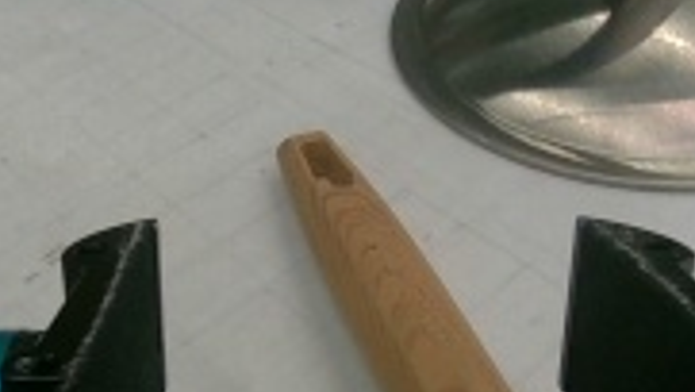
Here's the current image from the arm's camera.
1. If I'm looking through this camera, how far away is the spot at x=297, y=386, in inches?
approx. 7.0 inches
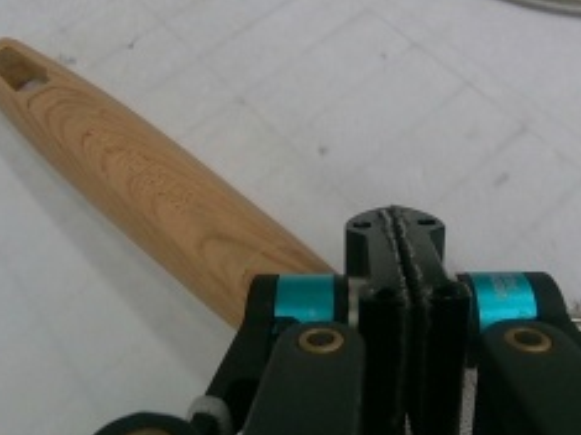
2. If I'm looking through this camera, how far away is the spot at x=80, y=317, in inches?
approx. 4.9 inches
